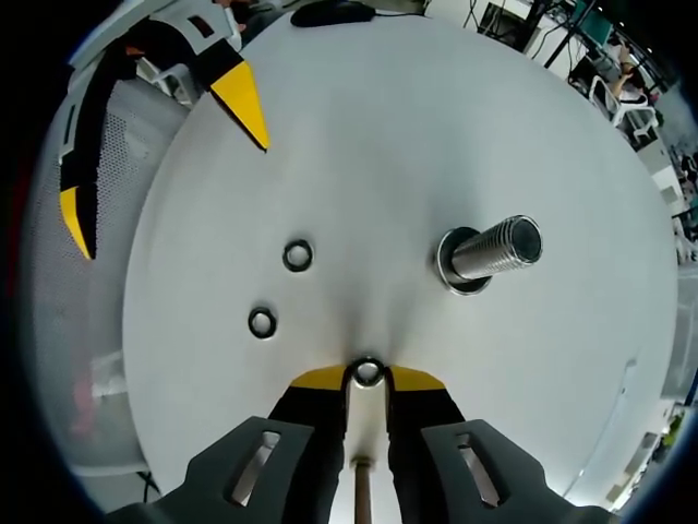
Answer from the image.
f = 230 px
### Give the pixel coordinates of a washer.
(369, 373)

